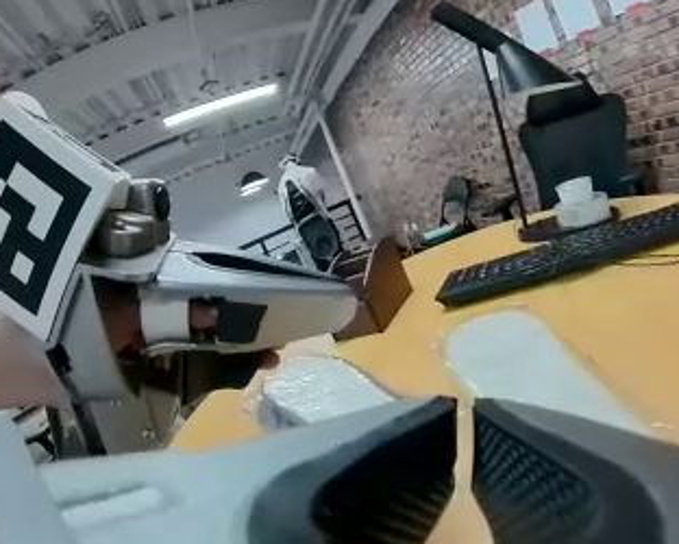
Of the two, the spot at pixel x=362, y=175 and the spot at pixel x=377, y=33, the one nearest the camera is the spot at pixel x=377, y=33.
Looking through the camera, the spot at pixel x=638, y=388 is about 18 cm away.
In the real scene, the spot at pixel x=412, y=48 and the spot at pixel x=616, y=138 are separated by 202 cm, point to point.
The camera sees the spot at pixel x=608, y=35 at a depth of 92 cm.
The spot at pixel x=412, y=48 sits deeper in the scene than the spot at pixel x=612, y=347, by 211 cm.
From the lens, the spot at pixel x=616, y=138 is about 93 cm away.
